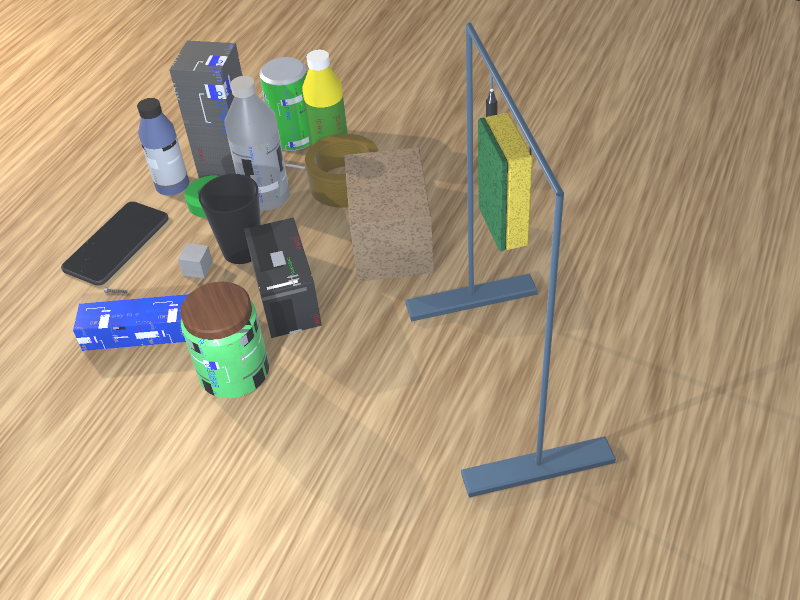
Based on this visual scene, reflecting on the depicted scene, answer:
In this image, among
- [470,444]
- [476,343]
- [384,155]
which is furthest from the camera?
[384,155]

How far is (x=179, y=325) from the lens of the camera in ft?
3.774

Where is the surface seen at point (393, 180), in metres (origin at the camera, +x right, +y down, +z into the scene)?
(-0.008, -0.149, 1.207)

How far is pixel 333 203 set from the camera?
1323 millimetres

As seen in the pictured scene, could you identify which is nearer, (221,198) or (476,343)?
(476,343)

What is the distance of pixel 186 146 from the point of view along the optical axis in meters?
1.441

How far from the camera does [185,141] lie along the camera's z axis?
1.450m

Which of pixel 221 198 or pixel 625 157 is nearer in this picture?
pixel 221 198

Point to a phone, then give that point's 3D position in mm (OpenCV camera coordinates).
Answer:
(114,243), at (-382, -76, 1291)

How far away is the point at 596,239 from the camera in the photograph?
125.3cm

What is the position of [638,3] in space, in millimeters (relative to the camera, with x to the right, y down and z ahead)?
(405, -504, 1640)

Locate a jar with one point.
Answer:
(224, 339)

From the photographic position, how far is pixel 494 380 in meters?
1.105

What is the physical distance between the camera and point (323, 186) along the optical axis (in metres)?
1.307

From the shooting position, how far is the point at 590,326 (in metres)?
1.152

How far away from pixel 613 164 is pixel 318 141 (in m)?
0.415

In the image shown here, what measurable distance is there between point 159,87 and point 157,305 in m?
0.530

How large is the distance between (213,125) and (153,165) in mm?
105

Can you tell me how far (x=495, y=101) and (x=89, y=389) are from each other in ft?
1.930
